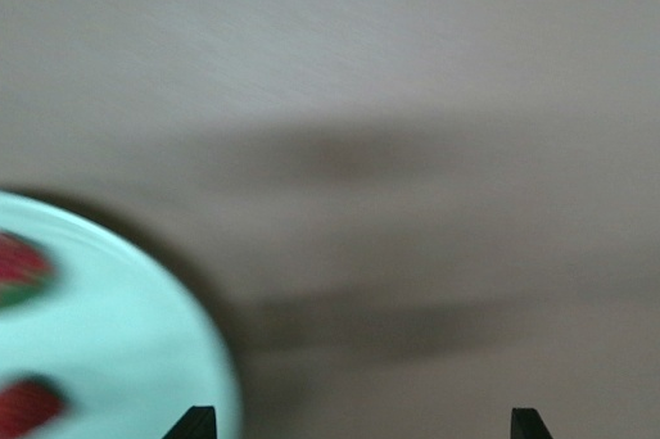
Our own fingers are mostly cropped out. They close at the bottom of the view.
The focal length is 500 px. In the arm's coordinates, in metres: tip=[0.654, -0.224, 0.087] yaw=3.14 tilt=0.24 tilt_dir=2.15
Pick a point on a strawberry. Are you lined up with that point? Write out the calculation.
Strawberry: at (14, 410)
Where the gripper would land: (351, 301)
Offset right in the image ≈ -0.153 m
Offset up in the image ≈ -0.029 m
Image right, in the arm's axes = (cos(yaw), sin(yaw)) = (cos(3.14), sin(3.14)) = (-1.000, 0.002)
Image up, in the arm's axes = (-sin(yaw), cos(yaw)) = (-0.002, -1.000)
Move = offset right × image right + offset up × image up = -0.153 × (-1.000, 0.002) + (-0.029) × (-0.002, -1.000) = (0.153, 0.029) m
Goal = tip + move = (0.654, -0.224) + (0.153, 0.029) = (0.807, -0.195) m
Distance to move = √(0.153² + 0.029²) = 0.156 m
Lined up (within 0.02 m)? 0.156 ≥ 0.02, so no
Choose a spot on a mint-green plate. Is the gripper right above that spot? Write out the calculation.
Mint-green plate: at (117, 333)
Where the gripper would land: (351, 301)
Offset right in the image ≈ -0.111 m
Offset up in the image ≈ -0.004 m
Image right, in the arm's axes = (cos(yaw), sin(yaw)) = (cos(3.14), sin(3.14)) = (-1.000, 0.002)
Image up, in the arm's axes = (-sin(yaw), cos(yaw)) = (-0.002, -1.000)
Move = offset right × image right + offset up × image up = -0.111 × (-1.000, 0.002) + (-0.004) × (-0.002, -1.000) = (0.111, 0.004) m
Goal = tip + move = (0.654, -0.224) + (0.111, 0.004) = (0.765, -0.220) m
Distance to move = √(0.111² + 0.004²) = 0.111 m
Lined up (within 0.02 m)? 0.111 ≥ 0.02, so no
